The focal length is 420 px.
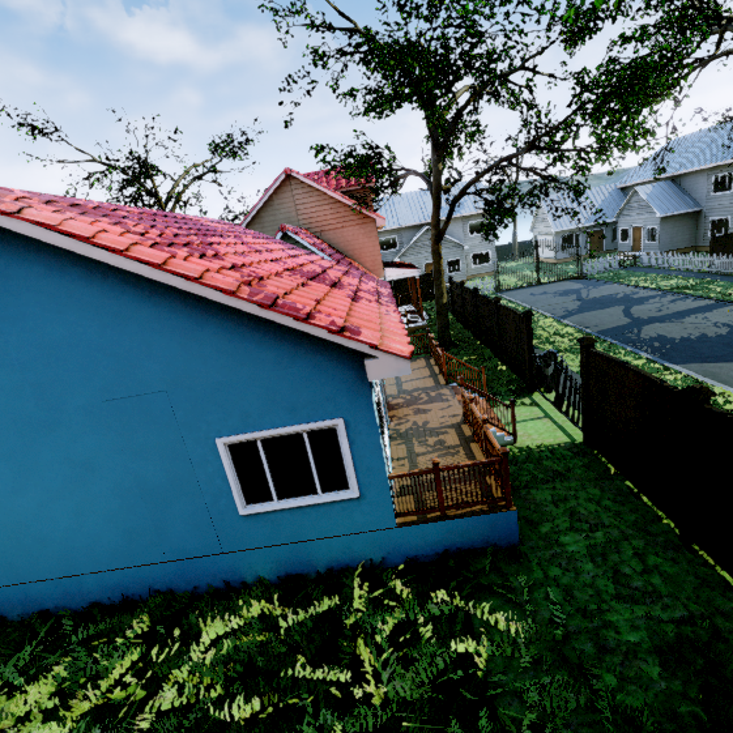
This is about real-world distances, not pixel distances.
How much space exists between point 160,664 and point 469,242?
137 ft

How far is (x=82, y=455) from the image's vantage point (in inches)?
261

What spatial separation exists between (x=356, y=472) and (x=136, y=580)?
174 inches

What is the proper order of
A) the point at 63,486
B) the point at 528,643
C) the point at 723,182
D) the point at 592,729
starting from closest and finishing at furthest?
the point at 592,729
the point at 528,643
the point at 63,486
the point at 723,182

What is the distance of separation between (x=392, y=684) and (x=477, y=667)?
120 centimetres

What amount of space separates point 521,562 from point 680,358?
11599 millimetres

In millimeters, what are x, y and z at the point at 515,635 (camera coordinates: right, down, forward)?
(1927, 3477, 5261)

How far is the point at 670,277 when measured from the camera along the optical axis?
87.0 ft

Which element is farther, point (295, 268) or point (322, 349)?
point (295, 268)

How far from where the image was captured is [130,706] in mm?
5706

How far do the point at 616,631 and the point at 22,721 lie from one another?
8.09m

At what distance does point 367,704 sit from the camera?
16.3 feet

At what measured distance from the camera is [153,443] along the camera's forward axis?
6546mm

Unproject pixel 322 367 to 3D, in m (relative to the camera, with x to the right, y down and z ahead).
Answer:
(-0.65, 0.02, 6.15)

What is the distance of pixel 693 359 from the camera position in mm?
13770

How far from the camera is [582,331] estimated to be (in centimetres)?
1930

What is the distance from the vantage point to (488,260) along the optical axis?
139 ft

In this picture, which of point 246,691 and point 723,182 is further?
point 723,182

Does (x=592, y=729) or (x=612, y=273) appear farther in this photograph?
(x=612, y=273)

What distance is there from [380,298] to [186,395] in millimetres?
5580

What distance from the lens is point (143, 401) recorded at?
635 centimetres

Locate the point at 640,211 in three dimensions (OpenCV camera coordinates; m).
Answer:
(23.53, -13.31, 35.74)

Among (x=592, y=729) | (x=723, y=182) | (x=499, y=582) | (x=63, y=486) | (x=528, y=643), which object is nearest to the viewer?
(x=592, y=729)
